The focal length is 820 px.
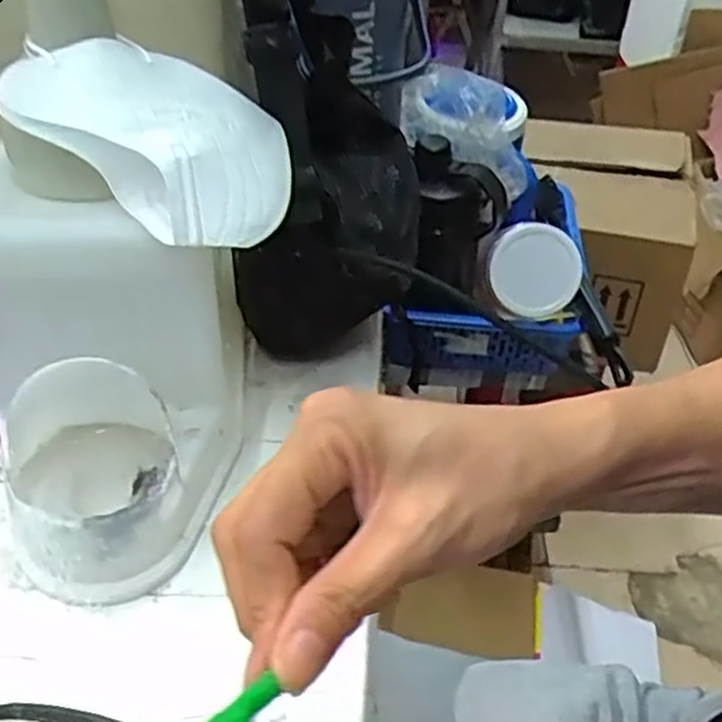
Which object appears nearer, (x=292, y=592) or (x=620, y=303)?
(x=292, y=592)

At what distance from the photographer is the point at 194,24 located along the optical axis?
21.81 inches

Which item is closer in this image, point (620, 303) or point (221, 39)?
point (221, 39)

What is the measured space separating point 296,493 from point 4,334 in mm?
258

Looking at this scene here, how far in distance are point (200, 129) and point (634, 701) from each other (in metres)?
0.389

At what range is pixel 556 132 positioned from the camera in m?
1.293

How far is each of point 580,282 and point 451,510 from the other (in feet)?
1.998

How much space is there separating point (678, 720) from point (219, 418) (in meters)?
0.307

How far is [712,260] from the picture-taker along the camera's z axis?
170.4 centimetres

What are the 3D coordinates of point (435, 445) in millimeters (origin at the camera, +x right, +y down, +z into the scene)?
(22, 25, 246)

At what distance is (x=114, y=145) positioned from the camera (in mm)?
377

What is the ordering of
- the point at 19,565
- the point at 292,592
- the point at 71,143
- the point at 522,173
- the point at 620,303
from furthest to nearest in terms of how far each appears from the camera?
the point at 620,303
the point at 522,173
the point at 19,565
the point at 71,143
the point at 292,592

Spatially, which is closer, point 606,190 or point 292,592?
point 292,592

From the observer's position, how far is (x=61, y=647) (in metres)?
0.400

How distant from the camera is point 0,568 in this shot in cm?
42.7

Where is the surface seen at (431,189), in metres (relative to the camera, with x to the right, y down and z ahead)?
(0.066, -0.161, 0.772)

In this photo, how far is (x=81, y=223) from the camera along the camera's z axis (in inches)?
16.09

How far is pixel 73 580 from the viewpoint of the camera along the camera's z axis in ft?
1.336

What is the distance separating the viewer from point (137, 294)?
42.5 cm

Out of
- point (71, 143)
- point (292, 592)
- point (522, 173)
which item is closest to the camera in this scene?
point (292, 592)

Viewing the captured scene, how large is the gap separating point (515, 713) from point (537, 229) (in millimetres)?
496

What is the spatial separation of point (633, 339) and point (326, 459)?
1071 mm

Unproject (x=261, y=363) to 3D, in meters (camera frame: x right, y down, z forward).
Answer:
(-0.071, 0.002, 0.579)
